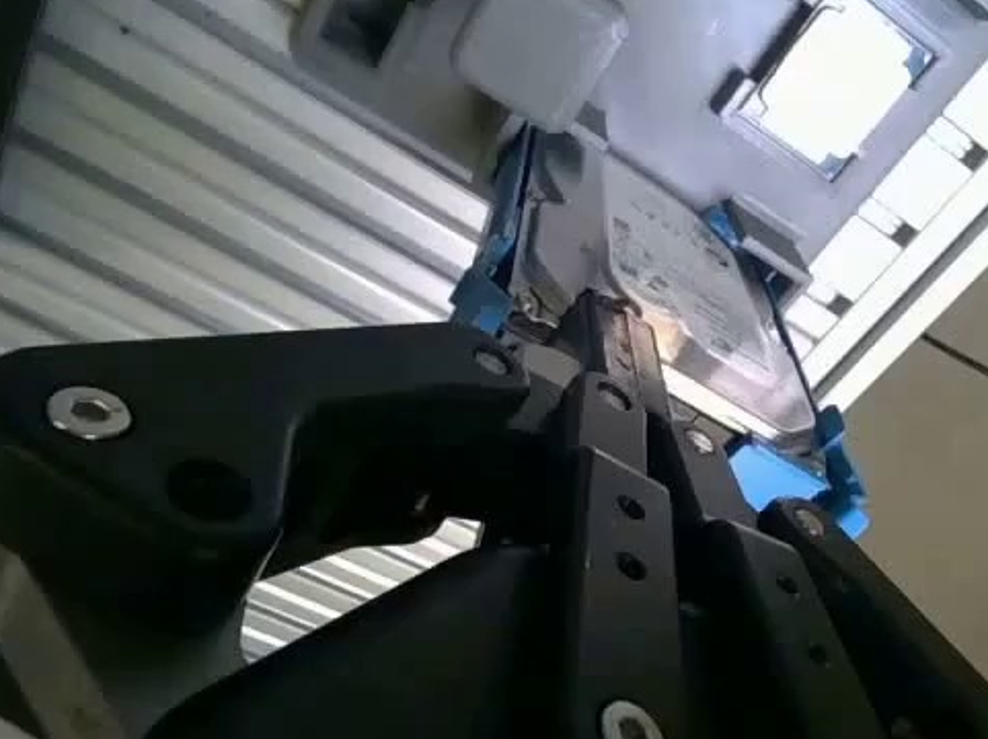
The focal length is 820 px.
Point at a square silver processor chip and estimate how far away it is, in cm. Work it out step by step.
Position in the image: (855, 60)
Endpoints: (788, 50), (878, 125)
Size in pixels = √((878 − 788)² + (125 − 50)²) = 117 px
Real size ≈ 4.3 cm
Depth = focal length × real size / size in pixels = 820 × 4.3 / 117 = 30.1 cm
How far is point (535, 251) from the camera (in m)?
0.198
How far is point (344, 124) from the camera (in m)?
0.311
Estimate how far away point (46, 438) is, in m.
0.067
